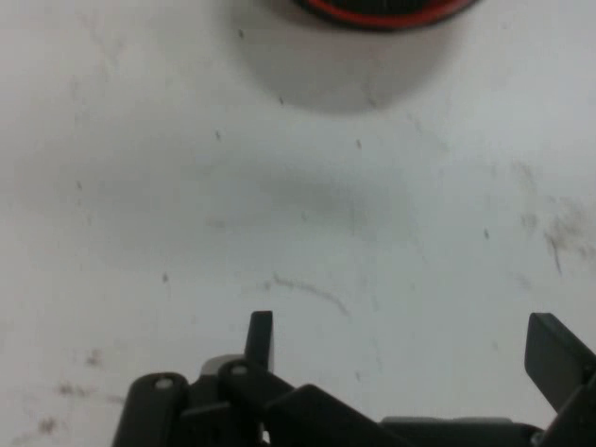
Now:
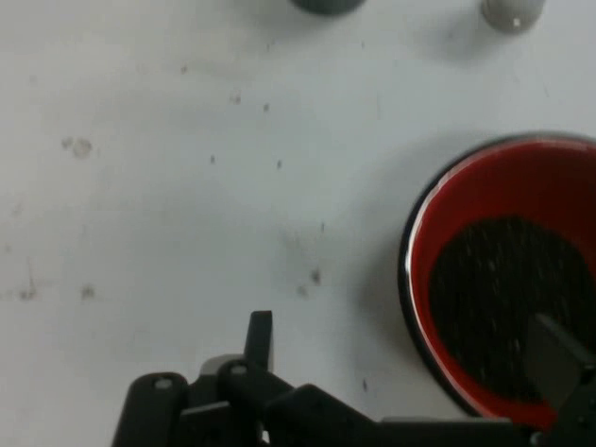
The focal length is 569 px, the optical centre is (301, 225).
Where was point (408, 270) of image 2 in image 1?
out of view
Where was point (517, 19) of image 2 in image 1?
out of view
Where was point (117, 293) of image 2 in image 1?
out of view
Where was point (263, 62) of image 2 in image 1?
out of view
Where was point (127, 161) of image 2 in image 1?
out of view
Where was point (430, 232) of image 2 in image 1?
out of view
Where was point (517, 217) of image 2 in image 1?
out of view
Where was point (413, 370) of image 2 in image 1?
[280, 23]
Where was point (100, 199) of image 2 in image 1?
out of view
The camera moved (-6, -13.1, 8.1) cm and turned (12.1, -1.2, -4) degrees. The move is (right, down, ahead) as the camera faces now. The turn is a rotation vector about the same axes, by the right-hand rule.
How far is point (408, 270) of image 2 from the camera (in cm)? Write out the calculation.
In image 1: out of view, so can't triangulate
Estimated depth: about 27.2 cm
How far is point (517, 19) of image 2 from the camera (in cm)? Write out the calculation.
In image 1: out of view, so can't triangulate
Estimated depth: about 38.2 cm
